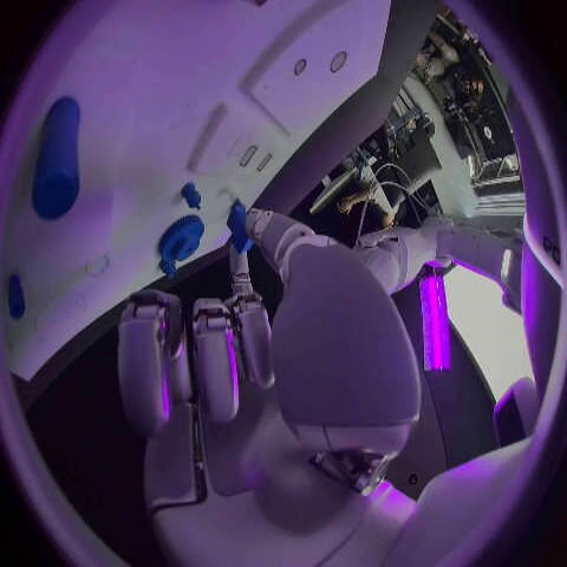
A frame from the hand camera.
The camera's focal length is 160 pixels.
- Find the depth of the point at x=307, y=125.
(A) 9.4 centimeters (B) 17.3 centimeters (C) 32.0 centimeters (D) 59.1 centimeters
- B
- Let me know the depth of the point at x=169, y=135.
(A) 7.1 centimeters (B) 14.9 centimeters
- A
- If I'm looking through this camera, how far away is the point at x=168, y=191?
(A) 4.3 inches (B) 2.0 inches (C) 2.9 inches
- A
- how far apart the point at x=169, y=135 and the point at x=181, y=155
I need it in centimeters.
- 2.2 centimeters.
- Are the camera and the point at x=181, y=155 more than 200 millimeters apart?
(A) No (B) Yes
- A
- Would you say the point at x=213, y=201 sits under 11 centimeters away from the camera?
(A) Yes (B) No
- B
